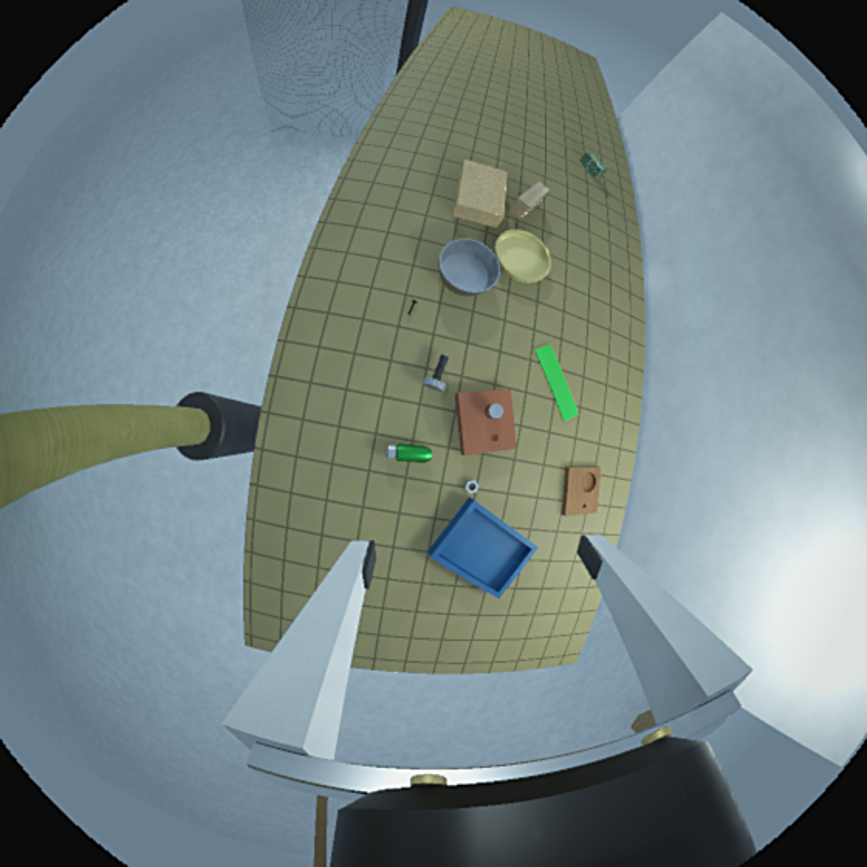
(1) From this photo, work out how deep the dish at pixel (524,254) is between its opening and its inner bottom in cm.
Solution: 1.3
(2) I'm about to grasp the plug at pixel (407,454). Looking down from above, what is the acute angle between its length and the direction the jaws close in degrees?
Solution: 5
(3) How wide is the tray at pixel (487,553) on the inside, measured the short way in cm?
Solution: 7.7
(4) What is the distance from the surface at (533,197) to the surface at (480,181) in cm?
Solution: 8.6
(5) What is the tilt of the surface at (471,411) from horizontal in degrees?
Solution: 0
